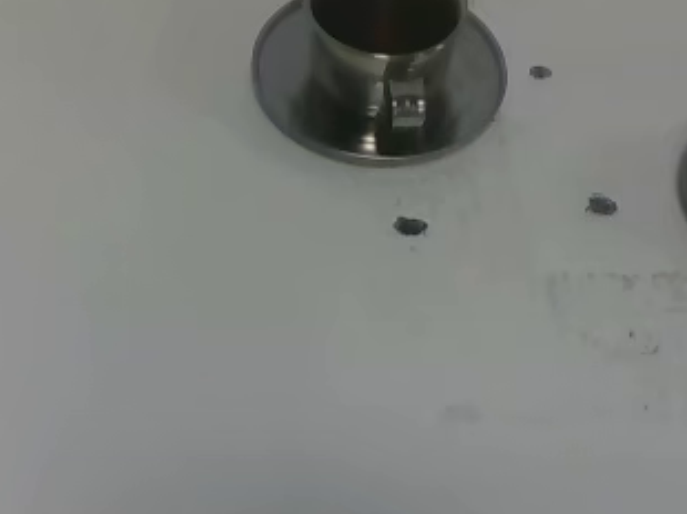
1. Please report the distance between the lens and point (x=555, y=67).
I'd say 54.6 cm.
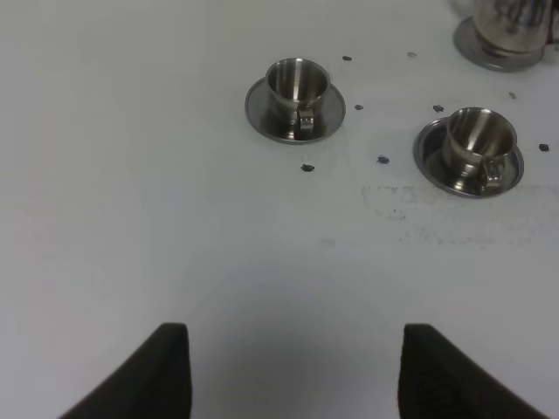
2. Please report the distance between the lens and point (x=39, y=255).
I'd say 41.5 cm.
